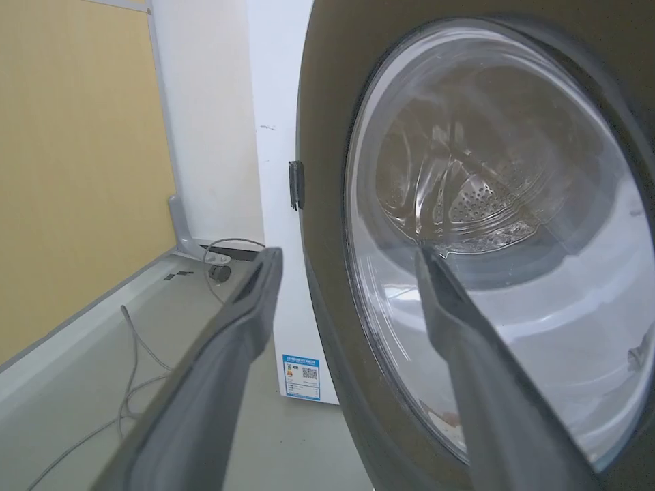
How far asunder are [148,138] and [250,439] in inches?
32.12

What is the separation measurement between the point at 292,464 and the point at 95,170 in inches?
30.87

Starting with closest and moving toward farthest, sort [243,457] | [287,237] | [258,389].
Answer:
[287,237]
[243,457]
[258,389]

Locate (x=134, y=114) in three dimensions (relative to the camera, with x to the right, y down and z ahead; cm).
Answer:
(-50.8, -34.5, 89.3)

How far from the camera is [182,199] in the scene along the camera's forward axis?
1.12m

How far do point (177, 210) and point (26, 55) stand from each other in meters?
0.55

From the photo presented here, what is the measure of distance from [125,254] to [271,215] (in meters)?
0.67

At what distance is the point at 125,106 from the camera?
0.86 m

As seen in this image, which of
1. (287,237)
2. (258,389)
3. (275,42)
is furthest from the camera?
(258,389)

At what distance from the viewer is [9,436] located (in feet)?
2.10

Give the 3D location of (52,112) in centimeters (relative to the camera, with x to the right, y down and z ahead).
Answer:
(-57.0, -27.5, 70.2)

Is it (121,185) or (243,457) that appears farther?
(121,185)

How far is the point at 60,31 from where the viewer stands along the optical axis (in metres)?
0.68

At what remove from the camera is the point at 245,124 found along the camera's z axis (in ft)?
3.17

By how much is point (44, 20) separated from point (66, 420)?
0.78 metres

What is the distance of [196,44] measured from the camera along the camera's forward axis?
2.933 ft

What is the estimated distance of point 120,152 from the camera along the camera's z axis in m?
0.88

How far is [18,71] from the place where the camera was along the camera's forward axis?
623mm

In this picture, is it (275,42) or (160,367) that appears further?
(160,367)

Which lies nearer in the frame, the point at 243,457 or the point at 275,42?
the point at 275,42

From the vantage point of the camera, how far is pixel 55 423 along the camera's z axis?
2.181 feet

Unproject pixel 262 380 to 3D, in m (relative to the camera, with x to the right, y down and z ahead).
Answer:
(-0.140, 0.291, 0.735)

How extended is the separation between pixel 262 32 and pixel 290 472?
2.136 feet
